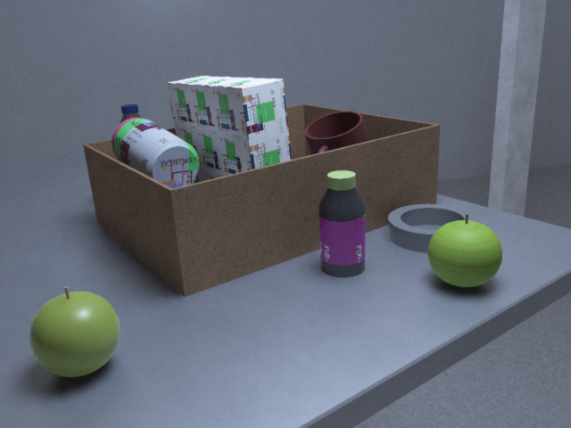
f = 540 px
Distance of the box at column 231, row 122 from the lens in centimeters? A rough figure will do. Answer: 67
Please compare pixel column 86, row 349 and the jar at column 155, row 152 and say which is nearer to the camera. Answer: pixel column 86, row 349
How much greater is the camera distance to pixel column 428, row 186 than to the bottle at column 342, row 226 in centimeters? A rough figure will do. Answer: 19
